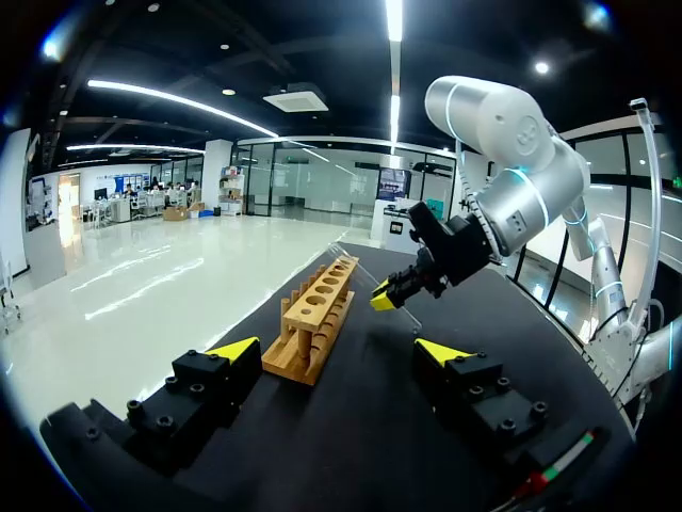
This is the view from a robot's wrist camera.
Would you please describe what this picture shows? A silver and white robot arm with a black and yellow gripper holds a clear tube near a wooden test tube rack, with another gripper's yellow-tipped jaws in the foreground.
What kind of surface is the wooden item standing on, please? It is standing on a dark tabletop.
Could you estimate how far the rack at (314, 321) is from the camera, in cm? Use a full sentence. In this image, the depth of the rack at (314, 321) is roughly 21 centimetres.
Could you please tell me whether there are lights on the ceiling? Yes, there are bright lights on the ceiling.
